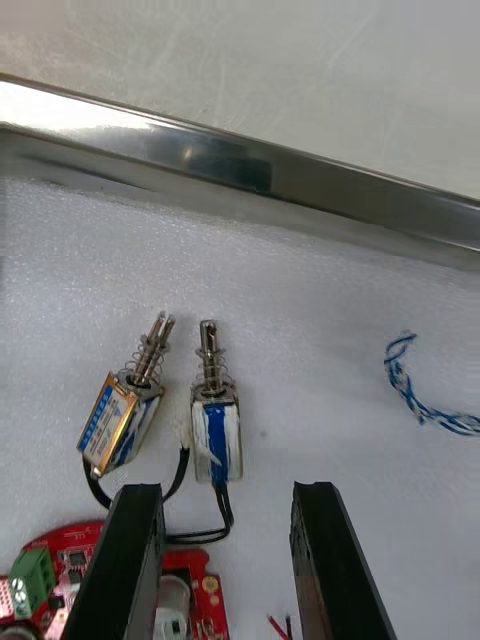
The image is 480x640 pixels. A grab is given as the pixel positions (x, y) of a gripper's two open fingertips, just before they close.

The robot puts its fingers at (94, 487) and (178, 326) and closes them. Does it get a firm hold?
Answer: Yes

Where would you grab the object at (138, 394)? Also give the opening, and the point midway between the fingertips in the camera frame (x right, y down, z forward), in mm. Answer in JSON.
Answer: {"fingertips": [[84, 490], [177, 316]], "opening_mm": 72, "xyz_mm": [-34, 33, 132]}

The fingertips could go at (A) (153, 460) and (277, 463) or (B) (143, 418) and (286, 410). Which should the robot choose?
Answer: A

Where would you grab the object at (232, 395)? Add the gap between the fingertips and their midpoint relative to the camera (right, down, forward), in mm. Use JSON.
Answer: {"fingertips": [[202, 286], [218, 513]], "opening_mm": 85, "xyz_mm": [-7, 34, 134]}

